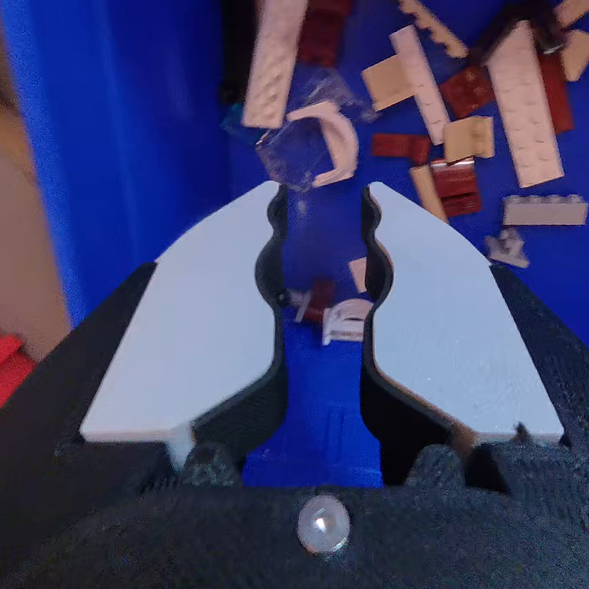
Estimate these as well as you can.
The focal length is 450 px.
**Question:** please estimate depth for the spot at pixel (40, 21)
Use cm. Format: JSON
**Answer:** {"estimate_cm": 9.1}

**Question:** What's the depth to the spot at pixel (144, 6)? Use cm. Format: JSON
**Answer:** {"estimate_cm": 12.0}

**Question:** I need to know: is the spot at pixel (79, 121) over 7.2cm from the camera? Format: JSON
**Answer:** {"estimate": true}

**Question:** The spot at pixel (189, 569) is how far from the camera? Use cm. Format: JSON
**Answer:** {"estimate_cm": 5.3}

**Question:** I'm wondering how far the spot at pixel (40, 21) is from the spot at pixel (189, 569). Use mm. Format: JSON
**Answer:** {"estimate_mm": 105}

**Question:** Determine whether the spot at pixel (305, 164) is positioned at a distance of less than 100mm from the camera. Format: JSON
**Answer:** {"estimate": false}

